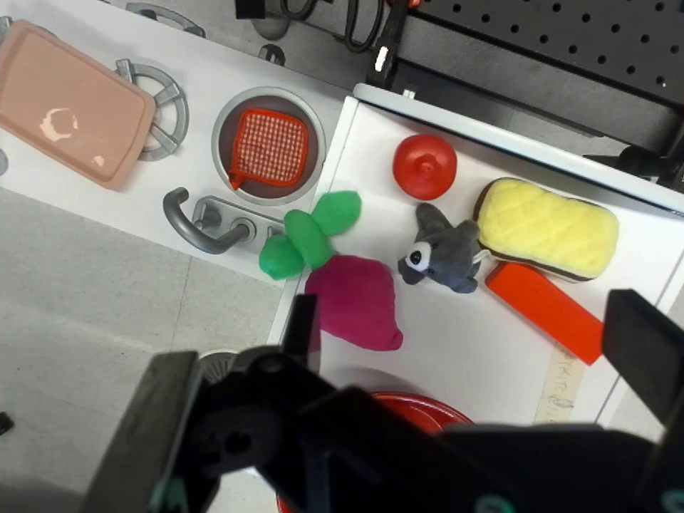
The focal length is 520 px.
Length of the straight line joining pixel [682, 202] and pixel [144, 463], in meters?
About 0.324 m.

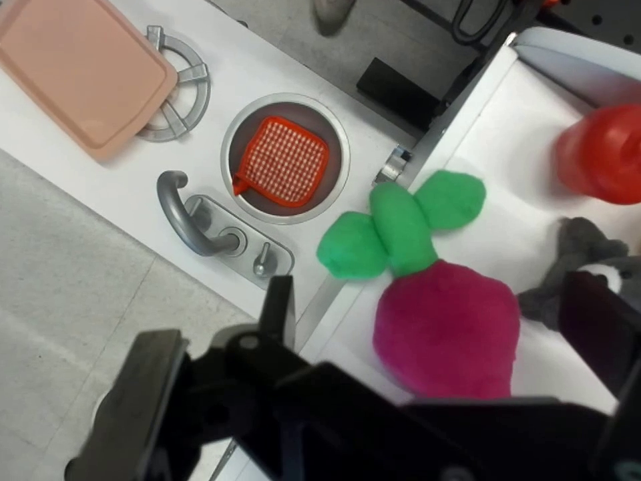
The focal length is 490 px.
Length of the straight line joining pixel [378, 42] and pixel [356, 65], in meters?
About 0.068 m.

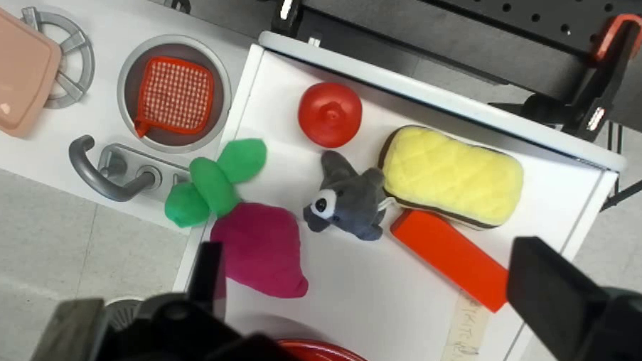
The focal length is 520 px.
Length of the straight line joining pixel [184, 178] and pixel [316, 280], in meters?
About 0.419 m.

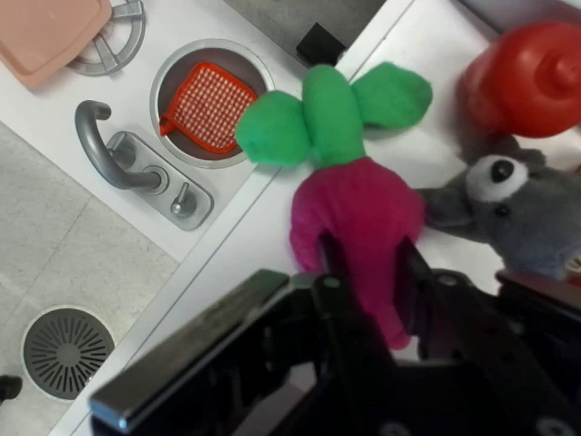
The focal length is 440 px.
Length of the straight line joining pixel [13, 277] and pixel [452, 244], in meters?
About 1.162 m.

